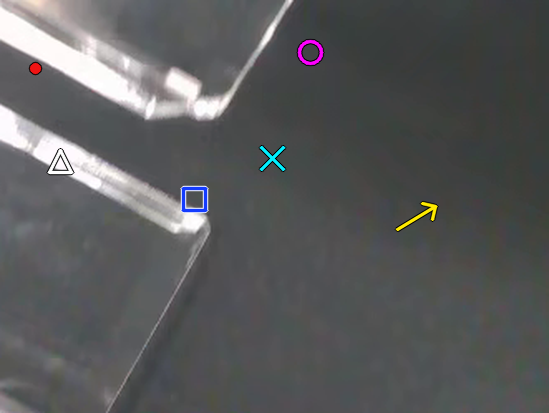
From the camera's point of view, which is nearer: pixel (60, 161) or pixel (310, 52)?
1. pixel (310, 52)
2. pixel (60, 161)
2
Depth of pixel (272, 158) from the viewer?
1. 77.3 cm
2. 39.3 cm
2
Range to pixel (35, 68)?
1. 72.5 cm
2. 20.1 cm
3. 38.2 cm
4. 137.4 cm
3
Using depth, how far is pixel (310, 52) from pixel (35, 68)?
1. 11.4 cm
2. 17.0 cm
1
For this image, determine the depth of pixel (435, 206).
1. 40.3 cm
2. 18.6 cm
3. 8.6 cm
1
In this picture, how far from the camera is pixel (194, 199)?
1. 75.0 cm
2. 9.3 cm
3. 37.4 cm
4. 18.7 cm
3
